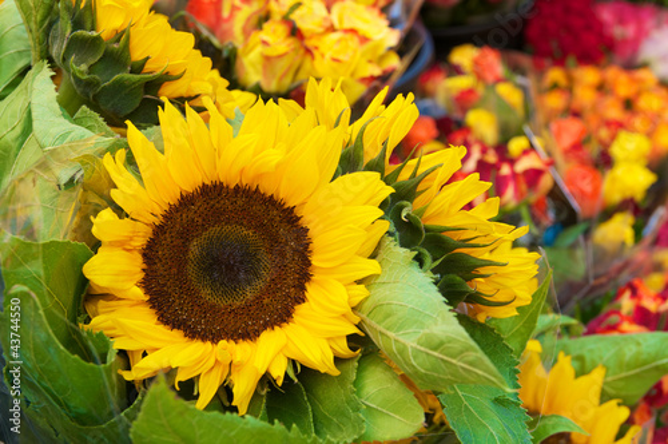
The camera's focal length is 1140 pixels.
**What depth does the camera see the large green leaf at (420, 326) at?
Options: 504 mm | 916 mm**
504 mm

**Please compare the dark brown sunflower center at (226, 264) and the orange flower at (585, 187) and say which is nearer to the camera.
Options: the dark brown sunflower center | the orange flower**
the dark brown sunflower center

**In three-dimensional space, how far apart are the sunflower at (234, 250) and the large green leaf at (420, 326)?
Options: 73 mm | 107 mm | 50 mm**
107 mm

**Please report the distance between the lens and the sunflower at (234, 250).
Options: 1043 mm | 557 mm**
557 mm

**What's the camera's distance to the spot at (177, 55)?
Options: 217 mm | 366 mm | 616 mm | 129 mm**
616 mm

